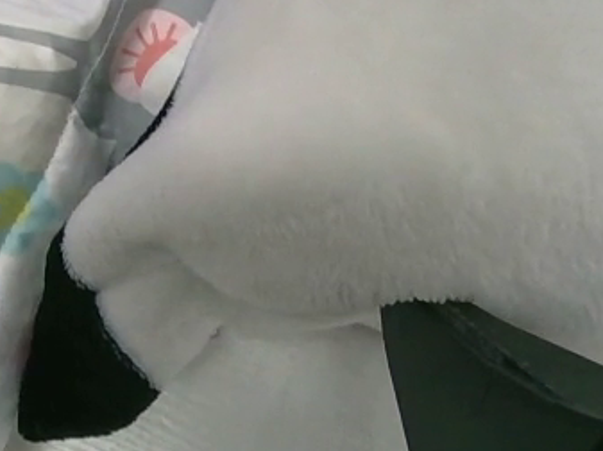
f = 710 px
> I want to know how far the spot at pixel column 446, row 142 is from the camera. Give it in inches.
4.4 in.
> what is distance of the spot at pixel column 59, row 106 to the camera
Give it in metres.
0.176 m.
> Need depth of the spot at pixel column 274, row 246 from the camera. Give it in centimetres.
13.0 cm.
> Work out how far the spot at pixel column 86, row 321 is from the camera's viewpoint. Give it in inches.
6.8 in.
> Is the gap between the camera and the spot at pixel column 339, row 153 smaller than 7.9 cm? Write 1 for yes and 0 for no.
0
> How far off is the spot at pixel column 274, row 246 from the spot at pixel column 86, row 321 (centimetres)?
6.8 cm.
